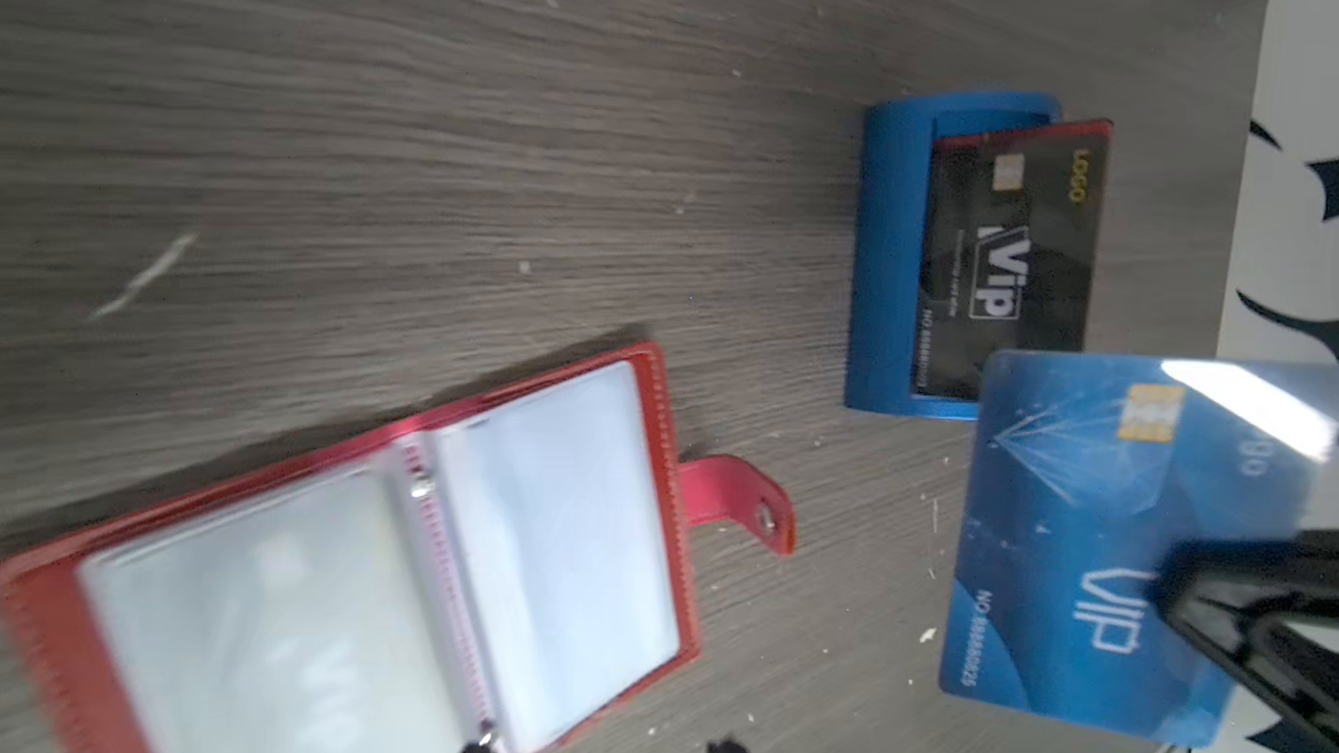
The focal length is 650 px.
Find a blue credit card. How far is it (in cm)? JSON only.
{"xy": [1133, 457], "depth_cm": 12.7}
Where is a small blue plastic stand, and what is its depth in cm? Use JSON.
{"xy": [907, 126], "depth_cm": 22.0}
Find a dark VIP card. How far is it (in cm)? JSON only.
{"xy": [1017, 186], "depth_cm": 21.3}
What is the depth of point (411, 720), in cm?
16.2
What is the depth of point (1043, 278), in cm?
21.3
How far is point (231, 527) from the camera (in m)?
0.135
